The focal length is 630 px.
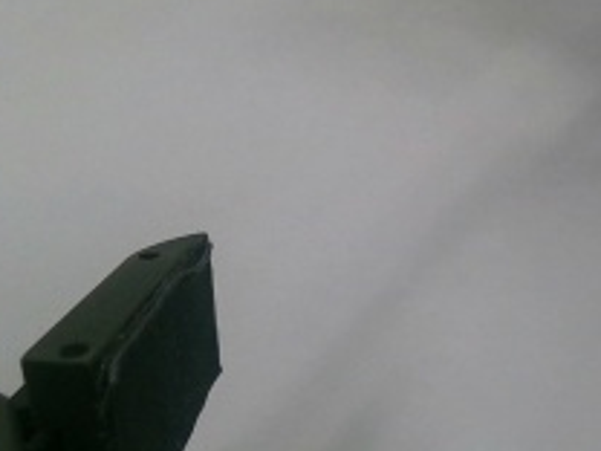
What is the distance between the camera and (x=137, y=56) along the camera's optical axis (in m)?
0.26

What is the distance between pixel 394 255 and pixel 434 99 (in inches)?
3.53

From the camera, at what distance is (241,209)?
214mm

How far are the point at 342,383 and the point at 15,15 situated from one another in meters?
0.20

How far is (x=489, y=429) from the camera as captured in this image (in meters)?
0.17

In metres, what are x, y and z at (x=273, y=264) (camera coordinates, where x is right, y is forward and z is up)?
(-0.008, 0.200, -0.013)

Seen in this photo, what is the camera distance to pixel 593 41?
310mm

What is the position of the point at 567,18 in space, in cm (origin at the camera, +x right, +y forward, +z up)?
(14.1, 32.1, 10.9)

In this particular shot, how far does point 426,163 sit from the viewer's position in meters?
0.24

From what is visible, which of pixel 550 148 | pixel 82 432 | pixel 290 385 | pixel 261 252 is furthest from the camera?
pixel 550 148

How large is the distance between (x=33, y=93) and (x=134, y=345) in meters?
0.19

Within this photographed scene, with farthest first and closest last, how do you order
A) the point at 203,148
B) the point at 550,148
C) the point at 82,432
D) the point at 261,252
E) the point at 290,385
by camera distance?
the point at 550,148 > the point at 203,148 > the point at 261,252 > the point at 290,385 > the point at 82,432

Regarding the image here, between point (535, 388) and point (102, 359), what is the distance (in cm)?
14.6

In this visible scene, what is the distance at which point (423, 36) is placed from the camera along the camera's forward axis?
11.62 inches

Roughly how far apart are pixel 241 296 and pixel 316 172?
0.06 metres

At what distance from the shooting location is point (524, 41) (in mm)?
303

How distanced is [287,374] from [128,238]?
6.7 centimetres

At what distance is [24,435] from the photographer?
0.07 meters

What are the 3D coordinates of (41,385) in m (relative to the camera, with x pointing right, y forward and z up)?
(-0.027, 0.070, -0.017)

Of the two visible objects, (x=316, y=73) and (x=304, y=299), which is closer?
(x=304, y=299)

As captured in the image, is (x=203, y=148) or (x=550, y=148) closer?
(x=203, y=148)

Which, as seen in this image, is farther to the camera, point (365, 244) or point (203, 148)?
point (203, 148)

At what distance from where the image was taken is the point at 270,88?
10.19 inches
